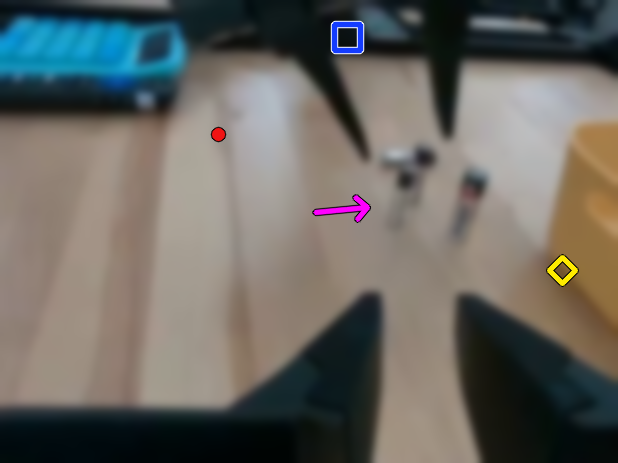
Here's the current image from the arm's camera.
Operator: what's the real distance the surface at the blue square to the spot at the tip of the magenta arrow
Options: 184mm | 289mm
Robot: 289mm
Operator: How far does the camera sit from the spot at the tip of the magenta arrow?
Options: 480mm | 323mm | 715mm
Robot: 323mm
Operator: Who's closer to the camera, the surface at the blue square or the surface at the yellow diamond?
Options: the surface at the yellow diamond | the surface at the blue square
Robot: the surface at the yellow diamond
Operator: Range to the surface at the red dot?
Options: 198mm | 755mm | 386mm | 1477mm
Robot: 386mm
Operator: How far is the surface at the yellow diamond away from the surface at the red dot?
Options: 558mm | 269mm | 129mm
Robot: 269mm
